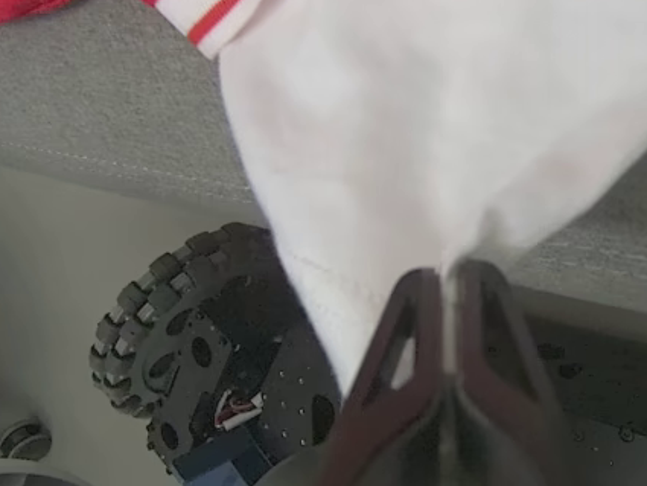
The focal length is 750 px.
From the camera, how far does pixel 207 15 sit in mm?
164

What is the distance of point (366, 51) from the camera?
0.446 ft

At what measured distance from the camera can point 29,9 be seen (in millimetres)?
243

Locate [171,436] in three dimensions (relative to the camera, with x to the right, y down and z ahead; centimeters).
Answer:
(-8.7, 11.3, 46.4)

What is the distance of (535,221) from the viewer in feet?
0.38

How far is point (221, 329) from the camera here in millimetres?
430

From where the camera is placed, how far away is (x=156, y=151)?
234 millimetres

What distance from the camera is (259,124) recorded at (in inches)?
5.74

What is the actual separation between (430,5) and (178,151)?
0.12 metres

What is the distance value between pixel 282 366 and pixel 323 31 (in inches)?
12.76

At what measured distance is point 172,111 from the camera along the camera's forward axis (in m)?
0.22

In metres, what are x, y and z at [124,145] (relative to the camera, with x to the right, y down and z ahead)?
(-0.061, -0.031, 0.245)

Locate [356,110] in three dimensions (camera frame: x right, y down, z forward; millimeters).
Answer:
(6, -24, 135)

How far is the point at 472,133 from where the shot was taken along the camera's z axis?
12.4 centimetres
